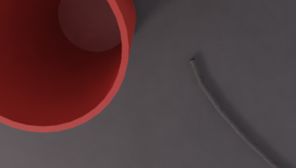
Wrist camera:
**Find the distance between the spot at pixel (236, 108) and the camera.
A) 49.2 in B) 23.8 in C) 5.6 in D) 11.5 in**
D

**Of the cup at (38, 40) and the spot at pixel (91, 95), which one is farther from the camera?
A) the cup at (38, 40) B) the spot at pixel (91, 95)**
A

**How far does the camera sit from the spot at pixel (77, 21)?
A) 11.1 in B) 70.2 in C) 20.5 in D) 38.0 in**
A

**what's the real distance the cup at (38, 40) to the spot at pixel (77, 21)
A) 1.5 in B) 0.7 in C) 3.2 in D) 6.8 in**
A

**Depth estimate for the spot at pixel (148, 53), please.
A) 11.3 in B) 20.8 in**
A

